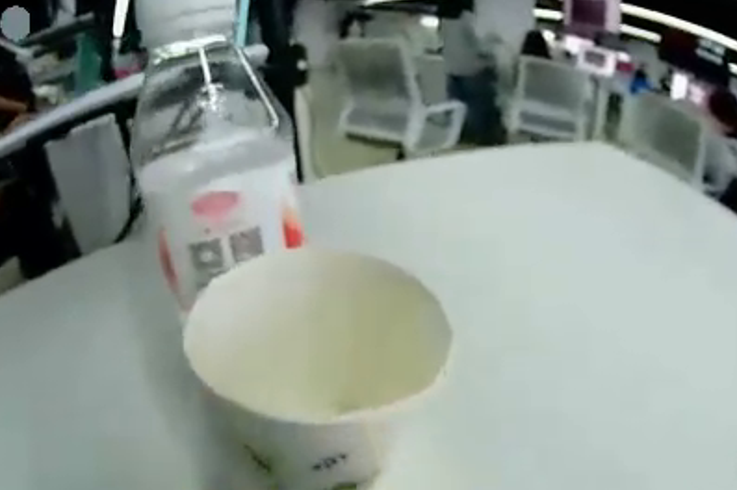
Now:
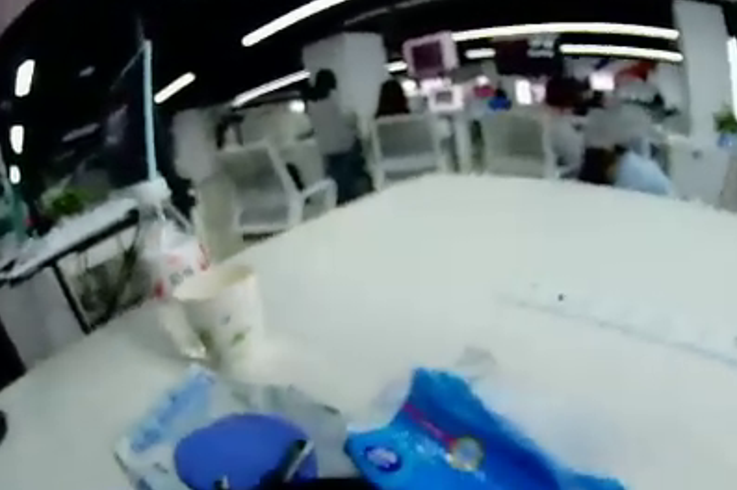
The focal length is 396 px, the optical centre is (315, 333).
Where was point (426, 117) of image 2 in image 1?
[573, 71]
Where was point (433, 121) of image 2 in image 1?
[580, 78]
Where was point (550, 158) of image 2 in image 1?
[699, 170]
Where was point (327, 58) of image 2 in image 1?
out of view
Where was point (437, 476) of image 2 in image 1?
out of view
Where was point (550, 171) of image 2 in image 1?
[697, 183]
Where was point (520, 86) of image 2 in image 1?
[677, 79]
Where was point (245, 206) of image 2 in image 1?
[358, 104]
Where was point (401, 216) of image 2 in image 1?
[594, 196]
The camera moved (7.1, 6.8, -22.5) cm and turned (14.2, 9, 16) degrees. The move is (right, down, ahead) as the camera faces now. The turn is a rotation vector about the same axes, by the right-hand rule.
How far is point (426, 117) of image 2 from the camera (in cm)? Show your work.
Same point in image 1: (573, 71)
Lens distortion: too large to triangulate
Depth by eye ≈ 236.8 cm
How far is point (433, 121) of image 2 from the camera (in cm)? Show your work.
Same point in image 1: (580, 78)
Lens distortion: too large to triangulate
Depth by eye ≈ 237.2 cm
